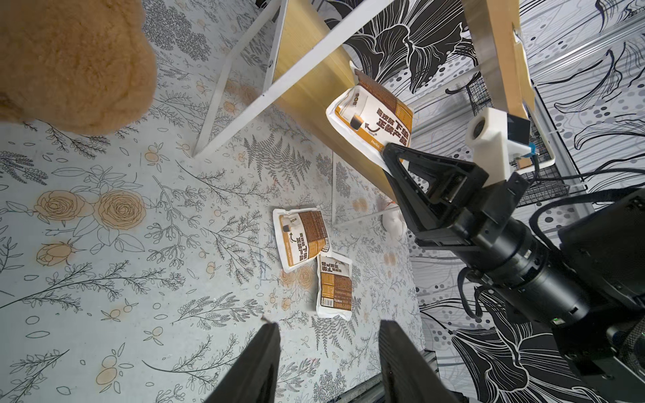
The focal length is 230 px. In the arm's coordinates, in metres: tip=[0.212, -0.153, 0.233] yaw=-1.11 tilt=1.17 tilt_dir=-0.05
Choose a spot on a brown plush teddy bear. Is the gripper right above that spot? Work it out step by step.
Brown plush teddy bear: pixel (79, 68)
Going straight down, the gripper lands at: (157, 327)
Offset right in the image: about -0.120 m
Offset up in the image: about 0.163 m
Image right, in the arm's axes = (cos(yaw), sin(yaw)) = (cos(-1.11), sin(-1.11)) = (0.445, -0.896)
Image up, in the arm's axes = (-sin(yaw), cos(yaw)) = (0.896, 0.445)
Move = offset right * image right + offset up * image up = -0.120 * (0.445, -0.896) + 0.163 * (0.896, 0.445) = (0.093, 0.180) m
New position = tip + move = (0.212, -0.153) + (0.093, 0.180) = (0.305, 0.027) m
Length of the move = sqrt(0.093^2 + 0.180^2) = 0.203 m
Lined up (within 0.02 m)? 0.203 >= 0.02, so no
